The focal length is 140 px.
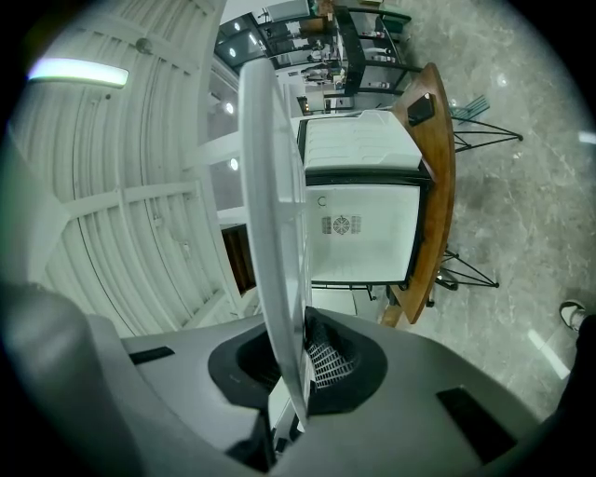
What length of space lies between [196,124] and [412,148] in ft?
7.076

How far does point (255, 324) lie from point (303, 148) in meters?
0.513

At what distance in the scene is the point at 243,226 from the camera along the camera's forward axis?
2.327 meters

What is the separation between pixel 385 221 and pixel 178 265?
6.806ft

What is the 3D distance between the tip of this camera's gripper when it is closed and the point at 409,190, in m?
0.519

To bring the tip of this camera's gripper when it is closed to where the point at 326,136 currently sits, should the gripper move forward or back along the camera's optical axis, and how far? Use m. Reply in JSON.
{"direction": "forward", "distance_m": 0.332}

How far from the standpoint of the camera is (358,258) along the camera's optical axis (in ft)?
2.267

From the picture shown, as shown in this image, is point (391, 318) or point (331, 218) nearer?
point (331, 218)

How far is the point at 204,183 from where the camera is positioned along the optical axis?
59.76 inches

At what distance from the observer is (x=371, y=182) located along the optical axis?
0.370 metres

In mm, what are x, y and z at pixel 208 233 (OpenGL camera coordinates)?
(-1175, 48, -1628)

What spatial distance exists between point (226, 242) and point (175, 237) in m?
0.774

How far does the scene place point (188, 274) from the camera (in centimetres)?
151.3

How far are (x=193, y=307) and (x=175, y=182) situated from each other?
162.9cm

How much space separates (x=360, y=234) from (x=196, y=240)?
1.987 meters

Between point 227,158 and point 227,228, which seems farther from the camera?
point 227,228

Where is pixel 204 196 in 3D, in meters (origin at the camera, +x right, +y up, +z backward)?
(-1.191, 0.515, -1.534)

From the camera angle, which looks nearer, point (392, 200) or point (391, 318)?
point (392, 200)

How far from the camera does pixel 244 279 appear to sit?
243.6cm

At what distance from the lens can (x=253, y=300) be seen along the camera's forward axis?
8.568 ft

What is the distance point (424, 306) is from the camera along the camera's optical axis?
40.2cm

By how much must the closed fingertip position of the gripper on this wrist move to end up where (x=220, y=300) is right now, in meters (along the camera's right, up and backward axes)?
(-1.183, -0.900, -1.743)

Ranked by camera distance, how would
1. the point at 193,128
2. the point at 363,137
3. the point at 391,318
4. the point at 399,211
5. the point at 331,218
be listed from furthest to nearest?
the point at 391,318
the point at 193,128
the point at 331,218
the point at 399,211
the point at 363,137

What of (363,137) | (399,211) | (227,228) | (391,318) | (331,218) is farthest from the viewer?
(227,228)

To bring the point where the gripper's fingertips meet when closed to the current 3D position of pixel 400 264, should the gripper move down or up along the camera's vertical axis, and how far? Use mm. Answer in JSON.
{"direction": "down", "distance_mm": 57}

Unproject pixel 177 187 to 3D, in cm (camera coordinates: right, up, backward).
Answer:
(-138.3, 56.0, -125.2)

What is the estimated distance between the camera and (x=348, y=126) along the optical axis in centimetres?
43.4
